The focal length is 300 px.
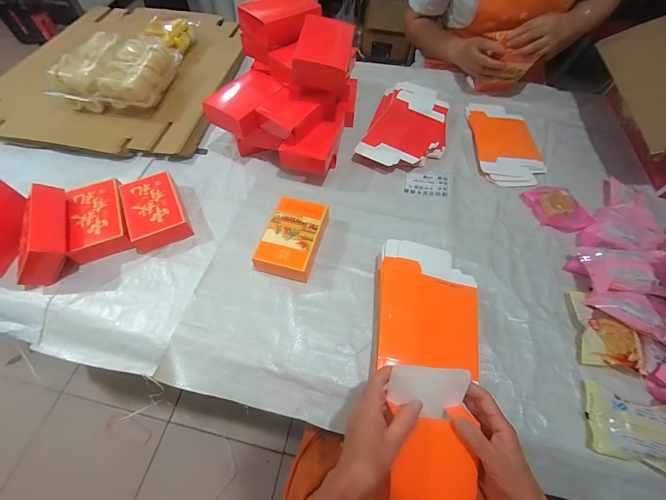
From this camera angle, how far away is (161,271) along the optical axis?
1.846 feet

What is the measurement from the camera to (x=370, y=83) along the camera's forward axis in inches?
34.02

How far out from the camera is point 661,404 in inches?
17.62

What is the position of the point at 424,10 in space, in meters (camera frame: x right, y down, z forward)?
(0.282, -0.735, 0.909)

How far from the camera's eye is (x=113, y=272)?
1.851 ft

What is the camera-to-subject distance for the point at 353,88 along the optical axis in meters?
0.820

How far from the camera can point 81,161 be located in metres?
0.710

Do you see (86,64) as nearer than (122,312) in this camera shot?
No

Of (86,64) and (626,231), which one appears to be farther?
(86,64)

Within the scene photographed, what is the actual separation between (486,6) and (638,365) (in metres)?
0.891

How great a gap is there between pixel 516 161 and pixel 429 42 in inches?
20.47

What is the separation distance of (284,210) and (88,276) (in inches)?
15.38

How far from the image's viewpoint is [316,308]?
1.733 feet

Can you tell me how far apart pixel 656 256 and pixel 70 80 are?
1.259 meters

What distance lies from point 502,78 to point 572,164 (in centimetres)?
32.1

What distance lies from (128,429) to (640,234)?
151.1cm

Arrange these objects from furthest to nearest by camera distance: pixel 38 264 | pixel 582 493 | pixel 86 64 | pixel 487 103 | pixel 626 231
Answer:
pixel 487 103 > pixel 86 64 > pixel 626 231 > pixel 38 264 > pixel 582 493

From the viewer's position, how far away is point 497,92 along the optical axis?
924 millimetres

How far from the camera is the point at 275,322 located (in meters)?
0.513

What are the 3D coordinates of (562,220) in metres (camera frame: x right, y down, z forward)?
(0.489, -0.062, 0.631)

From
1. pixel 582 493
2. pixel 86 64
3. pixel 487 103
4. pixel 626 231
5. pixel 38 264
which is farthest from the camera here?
pixel 487 103

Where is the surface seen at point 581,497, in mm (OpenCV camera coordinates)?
(365, 363, 434)

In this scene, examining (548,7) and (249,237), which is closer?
(249,237)
